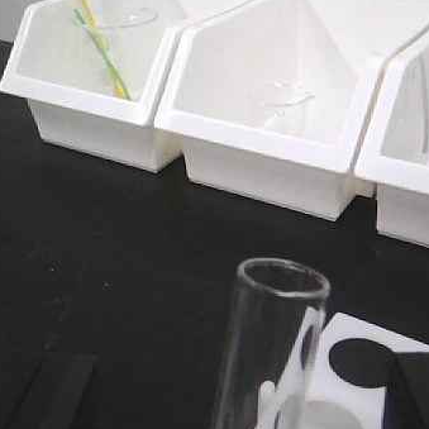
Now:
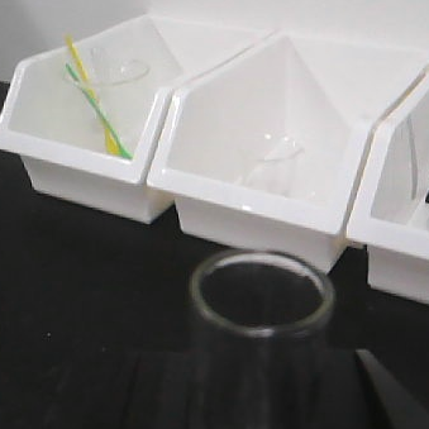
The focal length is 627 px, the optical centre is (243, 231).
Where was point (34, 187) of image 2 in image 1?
[42, 137]
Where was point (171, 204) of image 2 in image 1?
[179, 153]
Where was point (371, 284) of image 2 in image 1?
[379, 229]
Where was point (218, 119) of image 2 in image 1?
[227, 65]
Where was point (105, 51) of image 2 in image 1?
[115, 0]
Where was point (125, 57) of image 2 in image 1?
[135, 8]
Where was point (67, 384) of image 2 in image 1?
[70, 315]
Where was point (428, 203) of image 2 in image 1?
out of view
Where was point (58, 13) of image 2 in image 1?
out of view
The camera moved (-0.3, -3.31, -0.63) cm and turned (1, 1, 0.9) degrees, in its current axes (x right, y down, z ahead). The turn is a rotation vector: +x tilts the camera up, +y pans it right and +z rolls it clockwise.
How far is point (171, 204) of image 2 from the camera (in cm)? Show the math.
Same point in image 1: (179, 153)
Lens distortion: small
With the camera's turn undone = (179, 153) rotated by (-1, -1, -0.9) degrees = (167, 165)
Parallax in y = 165 - 204 = -39 px
Pixels from centre = 165 - 231 = -66 px
Depth = (focal length * move down - pixels from centre * move ahead) / parallax = (627 * (-3.31) - (-66) * (-0.63)) / (-39) = (-2075.37 - 41.58) / (-39) = -2116.95 / (-39) = 54.3 cm
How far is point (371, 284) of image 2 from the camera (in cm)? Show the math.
Same point in image 1: (379, 229)
Lens distortion: small
With the camera's turn undone = (379, 229) rotated by (-1, -1, -0.9) degrees = (368, 238)
Parallax in y = 238 - 284 = -46 px
Pixels from centre = 238 - 231 = 7 px
Depth = (focal length * move down - pixels from centre * move ahead) / parallax = (627 * (-3.31) - 7 * (-0.63)) / (-46) = (-2075.37 - (-4.41)) / (-46) = -2070.96 / (-46) = 45.0 cm
